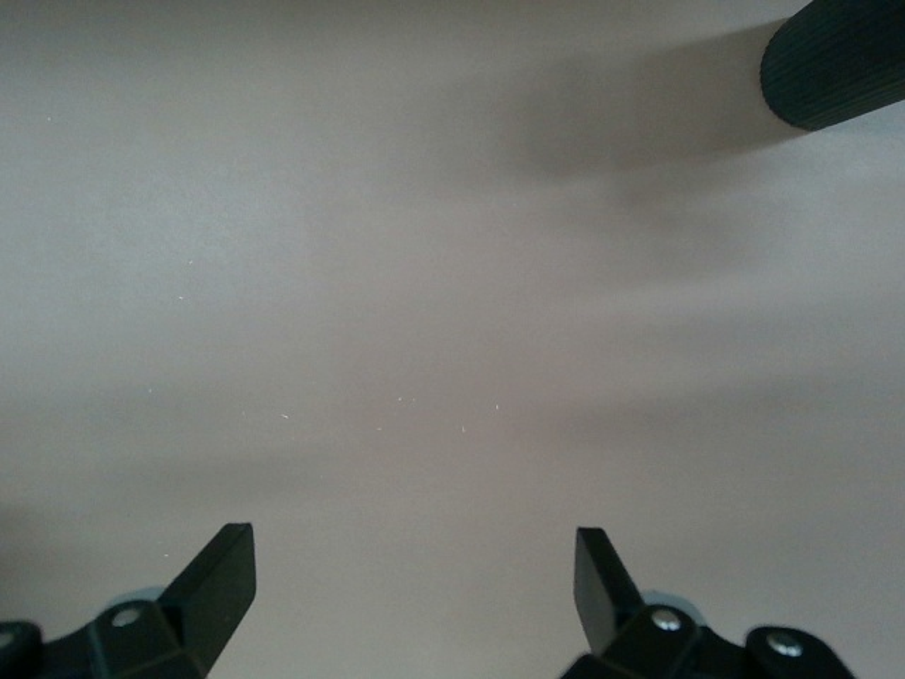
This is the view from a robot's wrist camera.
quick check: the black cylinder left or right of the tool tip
Right.
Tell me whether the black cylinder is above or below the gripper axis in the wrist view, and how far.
Up by 223 mm.
